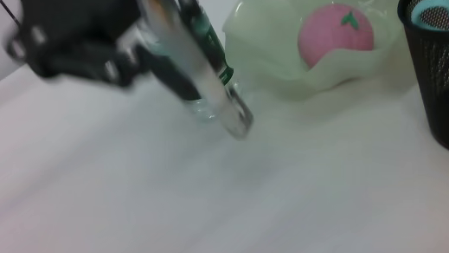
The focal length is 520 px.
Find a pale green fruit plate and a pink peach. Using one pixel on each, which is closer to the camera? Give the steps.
Pale green fruit plate: pixel (270, 22), depth: about 54.2 cm
Pink peach: pixel (335, 37), depth: about 43.9 cm
Depths: 43.9 < 54.2
Closer: pink peach
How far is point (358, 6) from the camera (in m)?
0.545
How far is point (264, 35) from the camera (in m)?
0.532
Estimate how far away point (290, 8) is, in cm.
55.4
